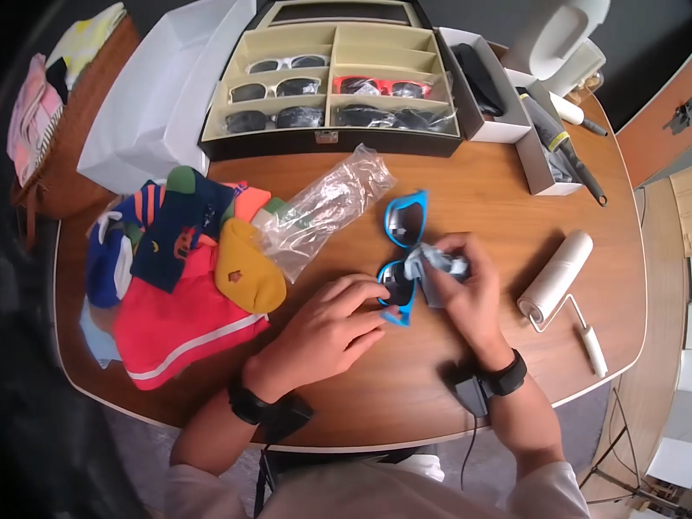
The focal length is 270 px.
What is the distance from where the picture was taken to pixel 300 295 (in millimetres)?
309

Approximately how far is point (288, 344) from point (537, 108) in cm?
48.6

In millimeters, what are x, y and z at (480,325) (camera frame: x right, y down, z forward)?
(136, 68, 243)

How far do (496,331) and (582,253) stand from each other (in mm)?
198

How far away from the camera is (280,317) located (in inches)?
11.84

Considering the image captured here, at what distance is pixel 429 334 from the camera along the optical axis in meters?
0.304

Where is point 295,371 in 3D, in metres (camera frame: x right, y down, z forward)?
(-0.051, 0.109, 0.242)

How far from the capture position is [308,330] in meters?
0.247

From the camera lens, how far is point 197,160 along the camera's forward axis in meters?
0.285

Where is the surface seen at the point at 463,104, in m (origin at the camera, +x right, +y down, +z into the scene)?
(0.165, -0.230, 0.317)

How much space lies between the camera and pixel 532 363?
0.289 metres

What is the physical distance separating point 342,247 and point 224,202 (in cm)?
14.8

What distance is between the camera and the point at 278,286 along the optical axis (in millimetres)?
300

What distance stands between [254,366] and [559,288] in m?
0.381

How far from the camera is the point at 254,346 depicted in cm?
30.8

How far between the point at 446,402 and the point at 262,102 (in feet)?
1.516

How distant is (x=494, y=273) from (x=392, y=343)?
143 mm

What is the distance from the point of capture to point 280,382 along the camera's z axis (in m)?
0.240
